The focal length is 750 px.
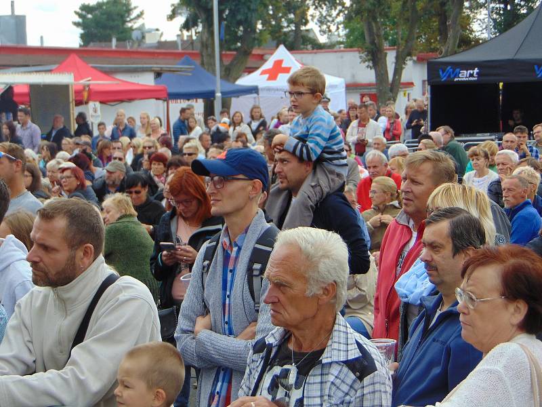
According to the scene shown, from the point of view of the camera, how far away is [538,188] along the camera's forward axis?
912 centimetres

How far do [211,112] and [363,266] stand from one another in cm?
3185

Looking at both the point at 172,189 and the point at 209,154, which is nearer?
the point at 172,189

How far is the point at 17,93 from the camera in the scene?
891 inches

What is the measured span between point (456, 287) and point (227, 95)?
24885 mm

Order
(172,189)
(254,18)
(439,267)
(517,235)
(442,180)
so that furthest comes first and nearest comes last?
(254,18) > (517,235) > (172,189) > (442,180) > (439,267)

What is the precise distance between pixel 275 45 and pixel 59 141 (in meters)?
56.9

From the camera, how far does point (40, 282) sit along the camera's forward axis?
3.45 m

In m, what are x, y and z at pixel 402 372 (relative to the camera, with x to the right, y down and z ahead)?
(0.58, 0.74, 3.28)

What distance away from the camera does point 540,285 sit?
2.60m

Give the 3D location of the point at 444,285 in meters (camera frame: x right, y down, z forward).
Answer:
(0.79, 0.37, 3.40)

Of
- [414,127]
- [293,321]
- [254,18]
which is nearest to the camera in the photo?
[293,321]

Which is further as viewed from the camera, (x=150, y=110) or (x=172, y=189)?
(x=150, y=110)

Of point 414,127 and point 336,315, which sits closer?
point 336,315

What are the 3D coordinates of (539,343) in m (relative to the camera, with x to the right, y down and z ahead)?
(0.92, 0.48, 2.54)

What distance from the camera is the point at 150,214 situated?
8297 millimetres

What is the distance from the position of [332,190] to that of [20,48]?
35153mm

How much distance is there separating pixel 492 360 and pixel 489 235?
139 centimetres

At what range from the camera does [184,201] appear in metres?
5.46

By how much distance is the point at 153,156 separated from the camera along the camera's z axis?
34.7 feet

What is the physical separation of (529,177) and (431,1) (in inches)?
1160

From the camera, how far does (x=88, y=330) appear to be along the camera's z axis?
3396 mm

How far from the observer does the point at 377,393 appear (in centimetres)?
264
